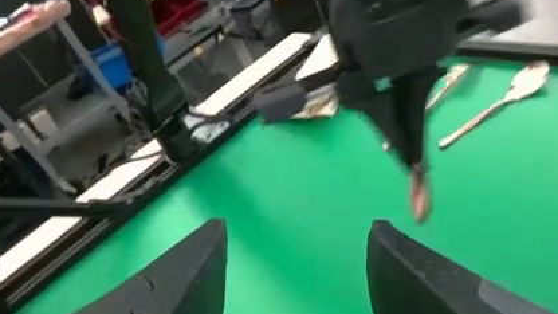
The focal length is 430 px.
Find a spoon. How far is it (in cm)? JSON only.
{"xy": [529, 81], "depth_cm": 51.5}
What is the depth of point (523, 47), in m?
0.560
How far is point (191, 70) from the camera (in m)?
2.391
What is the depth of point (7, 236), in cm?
243.6
